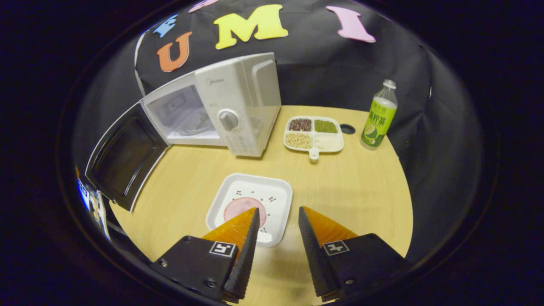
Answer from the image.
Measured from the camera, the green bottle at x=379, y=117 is 22.6 centimeters away.
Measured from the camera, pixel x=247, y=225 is 10.6 centimeters away.
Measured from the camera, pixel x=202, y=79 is 16.6 centimeters away.
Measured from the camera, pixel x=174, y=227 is 20.8 centimeters away.
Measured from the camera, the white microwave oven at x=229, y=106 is 21.0 centimeters away.
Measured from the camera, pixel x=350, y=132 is 36.7 centimeters away.
